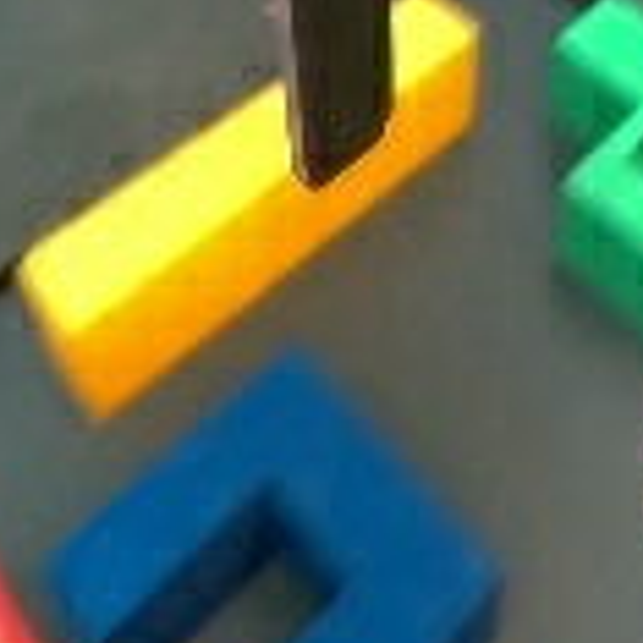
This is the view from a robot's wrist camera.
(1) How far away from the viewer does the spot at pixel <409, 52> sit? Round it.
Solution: 38 cm
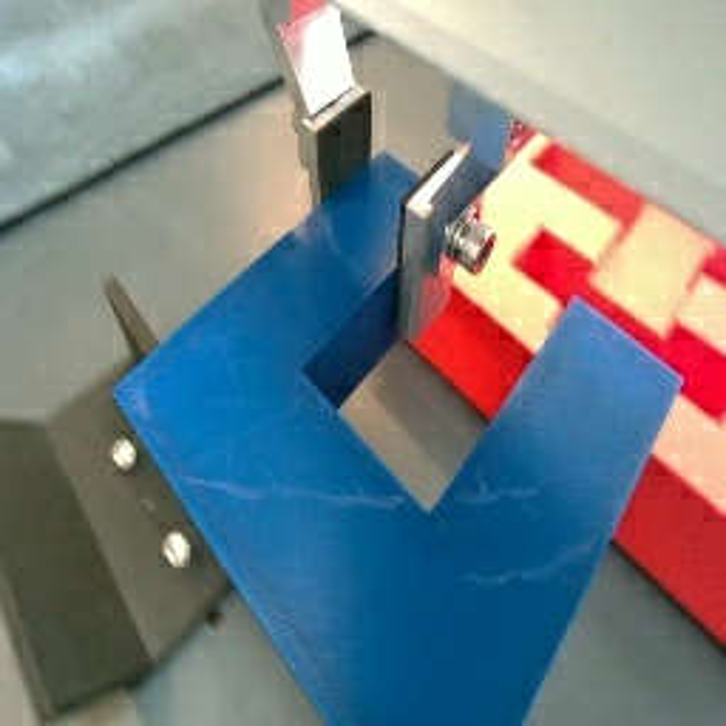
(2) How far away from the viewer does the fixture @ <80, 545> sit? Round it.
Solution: 19 cm
